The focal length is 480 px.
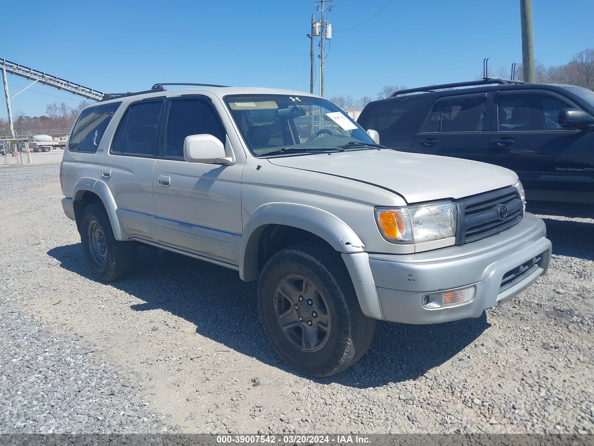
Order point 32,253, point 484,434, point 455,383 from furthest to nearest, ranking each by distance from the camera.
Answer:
1. point 32,253
2. point 455,383
3. point 484,434

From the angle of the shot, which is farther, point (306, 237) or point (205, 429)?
point (306, 237)

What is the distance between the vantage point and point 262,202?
3436 millimetres

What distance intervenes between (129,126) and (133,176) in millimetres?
676

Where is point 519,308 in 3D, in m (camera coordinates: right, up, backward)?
(1.92, -0.74, -4.12)

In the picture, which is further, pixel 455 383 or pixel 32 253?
pixel 32 253

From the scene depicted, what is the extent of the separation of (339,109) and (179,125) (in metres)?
1.62

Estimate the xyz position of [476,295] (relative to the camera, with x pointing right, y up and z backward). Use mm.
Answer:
(1055, -429, -2801)

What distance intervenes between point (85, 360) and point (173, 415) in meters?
1.13

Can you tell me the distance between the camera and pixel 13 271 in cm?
606

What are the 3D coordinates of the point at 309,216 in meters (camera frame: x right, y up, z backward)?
(0.08, 0.04, -3.05)

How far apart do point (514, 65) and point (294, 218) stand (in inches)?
409

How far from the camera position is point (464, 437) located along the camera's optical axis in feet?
8.41

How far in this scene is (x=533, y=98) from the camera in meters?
5.90

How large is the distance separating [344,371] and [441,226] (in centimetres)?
124

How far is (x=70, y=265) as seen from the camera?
623 centimetres

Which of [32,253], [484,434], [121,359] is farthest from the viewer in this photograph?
[32,253]

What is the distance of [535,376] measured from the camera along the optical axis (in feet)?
10.1

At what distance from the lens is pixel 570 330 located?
3.66m

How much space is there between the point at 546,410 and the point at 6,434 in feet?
10.3

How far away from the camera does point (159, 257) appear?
630cm

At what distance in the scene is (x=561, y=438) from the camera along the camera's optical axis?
2500 millimetres
